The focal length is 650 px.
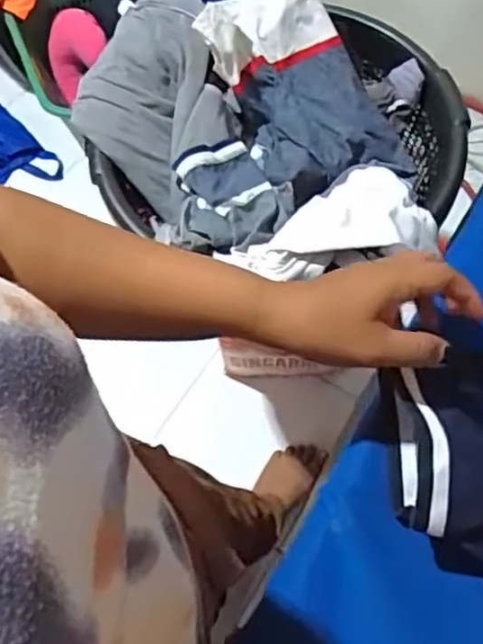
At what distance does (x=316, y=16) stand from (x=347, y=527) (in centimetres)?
70.4

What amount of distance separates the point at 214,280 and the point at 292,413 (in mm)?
1004

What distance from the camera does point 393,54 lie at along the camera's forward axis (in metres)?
0.885

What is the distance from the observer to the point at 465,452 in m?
0.411

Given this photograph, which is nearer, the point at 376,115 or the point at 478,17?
the point at 376,115

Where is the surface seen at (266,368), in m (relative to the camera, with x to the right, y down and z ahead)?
(0.053, 0.079, 1.322)

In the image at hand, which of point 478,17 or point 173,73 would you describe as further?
point 478,17

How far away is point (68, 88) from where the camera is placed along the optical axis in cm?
158.2

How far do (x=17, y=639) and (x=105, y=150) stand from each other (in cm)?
71.3

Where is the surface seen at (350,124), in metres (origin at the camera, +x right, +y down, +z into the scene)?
(0.150, -0.272, 0.851)

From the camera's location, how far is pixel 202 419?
4.180 ft

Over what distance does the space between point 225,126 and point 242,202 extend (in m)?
0.157

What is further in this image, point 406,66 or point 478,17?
point 478,17

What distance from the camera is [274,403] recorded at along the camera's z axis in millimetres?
1374

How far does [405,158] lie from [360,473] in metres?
0.550

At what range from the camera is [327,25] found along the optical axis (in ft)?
2.894

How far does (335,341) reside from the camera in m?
0.394

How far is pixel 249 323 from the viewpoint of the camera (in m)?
0.403

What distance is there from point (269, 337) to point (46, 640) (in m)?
0.224

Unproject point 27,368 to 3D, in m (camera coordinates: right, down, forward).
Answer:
(-0.069, 0.013, 0.224)

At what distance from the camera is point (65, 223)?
1.323ft
